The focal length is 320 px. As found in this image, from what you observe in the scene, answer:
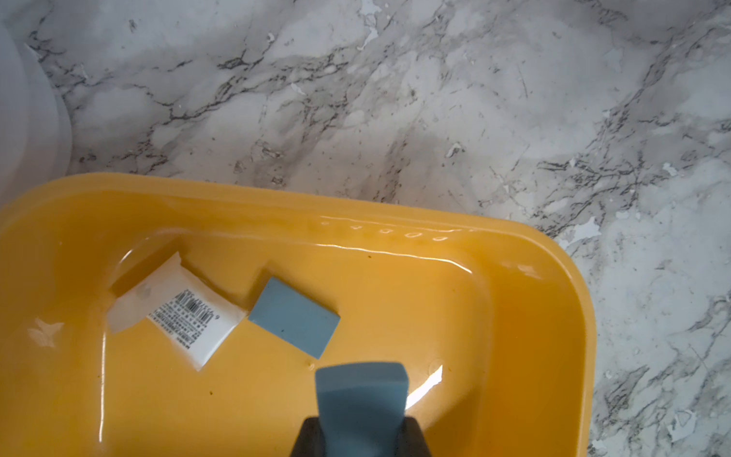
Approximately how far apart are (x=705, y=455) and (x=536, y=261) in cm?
24.4

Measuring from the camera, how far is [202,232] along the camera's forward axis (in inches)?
6.88

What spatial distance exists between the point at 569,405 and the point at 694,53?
0.831 feet

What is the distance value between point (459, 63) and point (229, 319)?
19.5 centimetres

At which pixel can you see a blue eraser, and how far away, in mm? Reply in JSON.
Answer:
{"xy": [358, 403], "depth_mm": 79}

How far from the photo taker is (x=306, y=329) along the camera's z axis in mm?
177

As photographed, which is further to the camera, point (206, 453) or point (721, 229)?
point (721, 229)

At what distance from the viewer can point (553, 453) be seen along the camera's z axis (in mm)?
148

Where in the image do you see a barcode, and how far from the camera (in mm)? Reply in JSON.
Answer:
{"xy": [179, 310], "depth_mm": 165}

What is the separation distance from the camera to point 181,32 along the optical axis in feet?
0.582

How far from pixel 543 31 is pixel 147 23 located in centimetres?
23.5

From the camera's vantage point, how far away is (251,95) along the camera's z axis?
184 millimetres

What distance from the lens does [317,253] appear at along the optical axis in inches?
7.36

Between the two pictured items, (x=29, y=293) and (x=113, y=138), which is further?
(x=113, y=138)

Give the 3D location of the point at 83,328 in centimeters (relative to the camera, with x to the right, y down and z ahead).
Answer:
(-14.2, 4.7, 15.5)

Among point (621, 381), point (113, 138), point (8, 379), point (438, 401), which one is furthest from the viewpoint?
point (621, 381)

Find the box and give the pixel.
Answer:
(234, 198)

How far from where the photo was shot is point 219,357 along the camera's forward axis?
17.6cm

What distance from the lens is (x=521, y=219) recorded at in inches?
8.53

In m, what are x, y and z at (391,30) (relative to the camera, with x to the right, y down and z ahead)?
(0.015, -0.110, 0.201)
